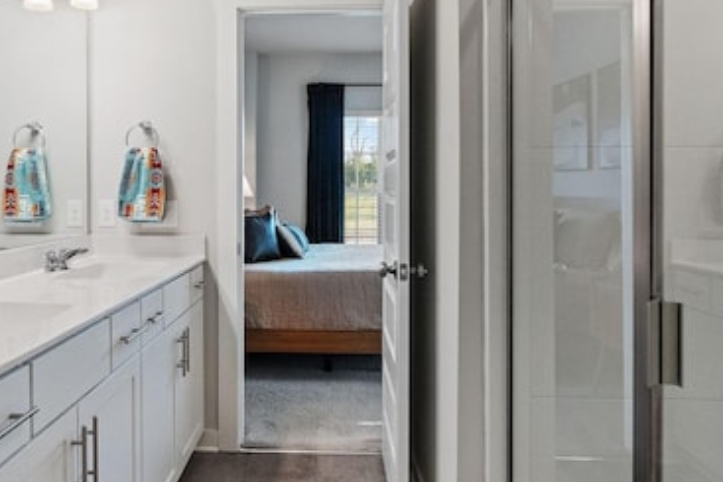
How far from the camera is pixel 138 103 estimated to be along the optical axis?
2767 mm

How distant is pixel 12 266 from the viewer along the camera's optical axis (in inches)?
85.7

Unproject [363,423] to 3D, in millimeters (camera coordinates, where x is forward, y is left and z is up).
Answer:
(3231, 3, -913)

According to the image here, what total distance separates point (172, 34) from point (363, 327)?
2.07m

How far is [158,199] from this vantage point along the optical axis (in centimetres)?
269

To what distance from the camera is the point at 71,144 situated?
2.61 meters

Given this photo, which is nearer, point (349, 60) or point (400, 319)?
point (400, 319)

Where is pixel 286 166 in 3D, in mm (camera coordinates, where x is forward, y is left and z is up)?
(6690, 814, 802)

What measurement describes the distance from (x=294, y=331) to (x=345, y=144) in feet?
10.8

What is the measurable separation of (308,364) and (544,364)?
2838mm

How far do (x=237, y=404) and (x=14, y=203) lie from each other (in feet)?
4.23

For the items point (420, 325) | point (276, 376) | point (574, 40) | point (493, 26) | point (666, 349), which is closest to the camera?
point (666, 349)

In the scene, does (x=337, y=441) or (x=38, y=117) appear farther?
(x=337, y=441)

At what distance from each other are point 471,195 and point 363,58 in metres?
5.23

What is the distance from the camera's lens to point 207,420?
9.38 feet

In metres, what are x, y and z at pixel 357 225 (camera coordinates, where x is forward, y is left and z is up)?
(6.83, 0.07, 0.17)

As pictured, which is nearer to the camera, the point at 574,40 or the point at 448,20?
the point at 574,40

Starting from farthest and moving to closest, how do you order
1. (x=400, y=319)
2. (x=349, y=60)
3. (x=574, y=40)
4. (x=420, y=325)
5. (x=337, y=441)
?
(x=349, y=60) → (x=337, y=441) → (x=420, y=325) → (x=400, y=319) → (x=574, y=40)

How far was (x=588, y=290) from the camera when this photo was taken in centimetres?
139

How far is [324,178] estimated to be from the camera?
21.7ft

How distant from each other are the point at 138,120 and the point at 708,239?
2.37 m

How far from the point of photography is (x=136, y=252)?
2.78 metres

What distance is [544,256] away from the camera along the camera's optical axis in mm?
1576
